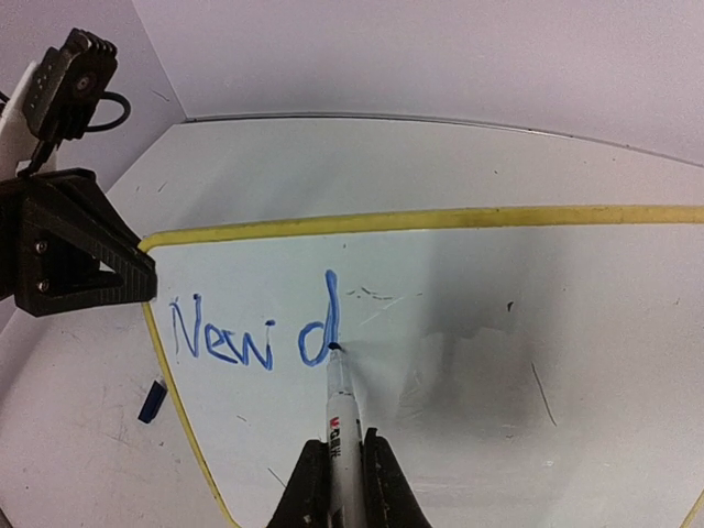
camera to the white marker @ (339, 407) distance pls
Answer in a sentence.
Answer:
Along the camera's viewing axis, the white marker @ (339, 407) is 10.7 cm out.
How do the spot at (659, 355) and the spot at (339, 179) compare, which is closer to the camera? Answer in a sentence.
Answer:
From the camera's viewpoint, the closer of the spot at (659, 355) and the spot at (339, 179) is the spot at (659, 355).
For this image, is the camera closer to the spot at (441, 219) or not, when compared with the spot at (336, 110)? (Y/N)
Answer:
Y
Taking depth into account, what's the distance between the white marker @ (339, 407) and the spot at (476, 281)? Answer in a sentence.
Answer:
The spot at (476, 281) lies at a distance from the white marker @ (339, 407) of about 6.0 cm.
Would you say the spot at (509, 120) sits under 22 cm away from the camera? (Y/N)
Answer:
N
How far does the camera sit from the spot at (166, 177)? Answer in a sentence.
Answer:
The z-distance from the camera to the spot at (166, 177) is 58.7 cm.
